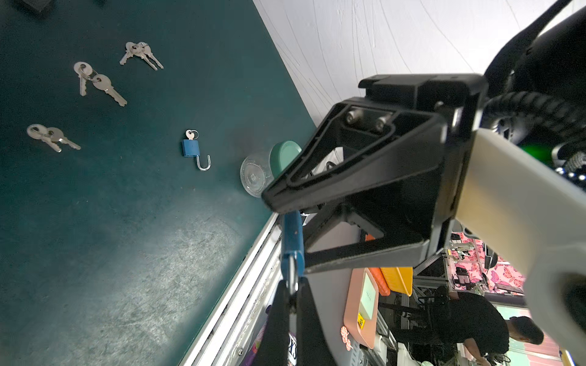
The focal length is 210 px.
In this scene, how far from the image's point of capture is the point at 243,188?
404 mm

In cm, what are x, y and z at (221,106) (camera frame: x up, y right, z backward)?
(12.6, -13.2, -40.1)

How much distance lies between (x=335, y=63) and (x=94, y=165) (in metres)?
0.593

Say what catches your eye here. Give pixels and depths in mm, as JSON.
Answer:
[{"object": "padlock", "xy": [292, 241], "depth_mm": 94}, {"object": "green mat", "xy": [95, 222], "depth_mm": 234}]

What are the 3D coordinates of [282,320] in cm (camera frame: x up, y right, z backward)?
(-4.8, -0.2, -7.3)

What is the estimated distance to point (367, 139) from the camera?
0.354 feet

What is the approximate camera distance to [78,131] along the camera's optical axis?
0.780 feet

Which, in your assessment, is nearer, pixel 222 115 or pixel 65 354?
pixel 65 354

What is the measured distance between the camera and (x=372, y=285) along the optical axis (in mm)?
686

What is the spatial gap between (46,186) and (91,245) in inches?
2.82

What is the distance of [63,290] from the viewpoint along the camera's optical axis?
20.7 cm

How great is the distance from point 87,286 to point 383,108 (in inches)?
12.70

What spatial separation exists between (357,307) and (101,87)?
2.350ft

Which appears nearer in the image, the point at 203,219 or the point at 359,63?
the point at 203,219

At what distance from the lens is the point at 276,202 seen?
91 mm

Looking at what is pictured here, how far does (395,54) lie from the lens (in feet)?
1.745

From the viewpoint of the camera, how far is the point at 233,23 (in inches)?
18.60

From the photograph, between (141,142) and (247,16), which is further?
(247,16)
